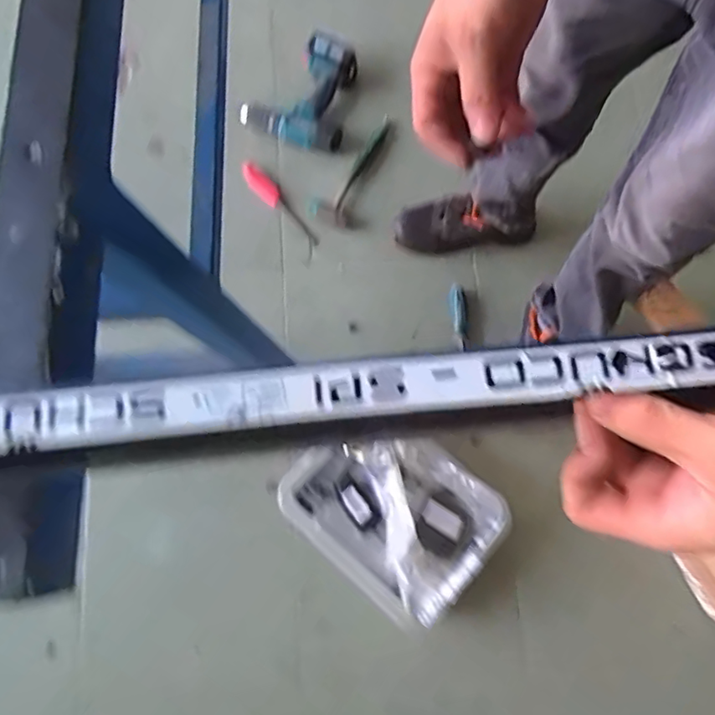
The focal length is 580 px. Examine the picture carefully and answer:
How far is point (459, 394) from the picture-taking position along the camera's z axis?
26.3 cm

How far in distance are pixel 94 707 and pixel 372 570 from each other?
0.618 metres

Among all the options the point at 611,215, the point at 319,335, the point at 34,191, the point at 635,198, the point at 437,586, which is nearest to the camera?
the point at 34,191

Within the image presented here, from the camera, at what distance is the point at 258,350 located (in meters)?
0.787

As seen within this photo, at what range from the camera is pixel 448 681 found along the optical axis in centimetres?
111.1

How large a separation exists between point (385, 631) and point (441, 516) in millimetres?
299

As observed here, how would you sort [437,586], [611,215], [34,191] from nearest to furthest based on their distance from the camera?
[34,191] → [611,215] → [437,586]

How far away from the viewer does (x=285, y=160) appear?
4.192ft

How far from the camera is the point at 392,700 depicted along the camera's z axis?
3.597ft

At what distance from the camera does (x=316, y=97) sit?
4.224 feet

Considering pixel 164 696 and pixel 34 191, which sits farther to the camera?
pixel 164 696

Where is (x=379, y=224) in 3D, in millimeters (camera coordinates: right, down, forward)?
(48, -289, 1255)

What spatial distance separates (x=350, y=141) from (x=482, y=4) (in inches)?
38.57

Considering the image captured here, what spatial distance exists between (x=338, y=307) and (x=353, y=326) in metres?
0.053

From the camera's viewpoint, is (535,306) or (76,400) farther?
(535,306)

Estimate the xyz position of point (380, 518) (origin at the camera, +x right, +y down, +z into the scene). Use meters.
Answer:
(0.042, 0.295, 1.055)

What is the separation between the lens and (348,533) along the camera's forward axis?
107.4cm

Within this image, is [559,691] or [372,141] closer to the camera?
[559,691]

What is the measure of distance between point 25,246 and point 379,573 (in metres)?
0.867

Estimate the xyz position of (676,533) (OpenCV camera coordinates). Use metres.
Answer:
(0.139, 0.077, 0.252)

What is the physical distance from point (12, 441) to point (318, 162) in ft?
3.641

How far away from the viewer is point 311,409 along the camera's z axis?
0.263 metres

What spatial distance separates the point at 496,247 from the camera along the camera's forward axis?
1.208 metres
